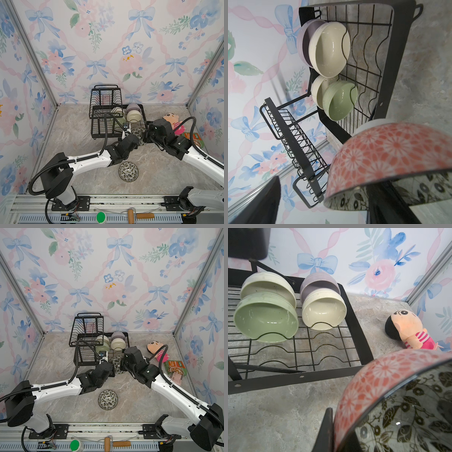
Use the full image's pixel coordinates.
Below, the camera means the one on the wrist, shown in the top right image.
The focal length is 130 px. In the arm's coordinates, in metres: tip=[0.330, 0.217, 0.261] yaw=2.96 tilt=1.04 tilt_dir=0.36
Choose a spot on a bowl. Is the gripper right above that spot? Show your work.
Bowl: pixel (406, 151)
Where the gripper would land: (333, 178)
Offset right in the picture ≈ 0.017 m
Offset up in the picture ≈ 0.042 m
Picture right, in the arm's axes = (cos(yaw), sin(yaw)) = (cos(2.96), sin(2.96)) = (-0.984, 0.181)
Picture up, in the arm's axes = (-sin(yaw), cos(yaw)) = (-0.181, -0.984)
Move = offset right × picture right + offset up × picture up = 0.017 × (-0.984, 0.181) + 0.042 × (-0.181, -0.984) = (-0.024, -0.038) m
New position = tip + move = (0.330, 0.217) + (-0.024, -0.038) = (0.306, 0.179) m
Distance to move = √((-0.024)² + (-0.038)²) = 0.045 m
Lined up (within 0.02 m)? 0.045 ≥ 0.02, so no
